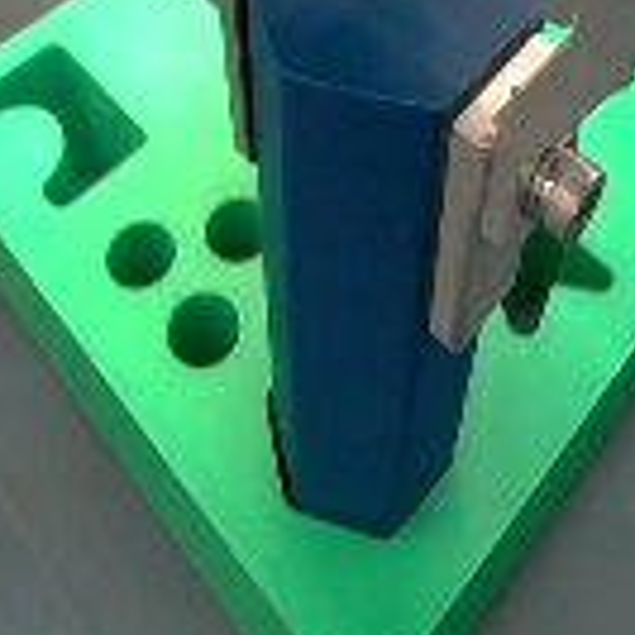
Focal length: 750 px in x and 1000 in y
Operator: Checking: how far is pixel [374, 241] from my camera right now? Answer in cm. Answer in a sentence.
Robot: Looking through the camera, pixel [374, 241] is about 12.6 cm away.
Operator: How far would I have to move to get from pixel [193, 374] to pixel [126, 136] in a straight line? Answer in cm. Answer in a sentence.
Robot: Going straight from pixel [193, 374] to pixel [126, 136] covers 9.4 cm.
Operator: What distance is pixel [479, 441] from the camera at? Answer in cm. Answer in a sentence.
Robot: In this image, the depth of pixel [479, 441] is roughly 20.0 cm.
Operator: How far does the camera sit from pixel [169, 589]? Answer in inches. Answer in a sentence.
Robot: In camera coordinates, pixel [169, 589] has a depth of 9.2 in.
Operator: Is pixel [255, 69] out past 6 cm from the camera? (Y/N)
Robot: Y
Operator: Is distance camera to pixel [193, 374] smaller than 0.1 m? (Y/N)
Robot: N
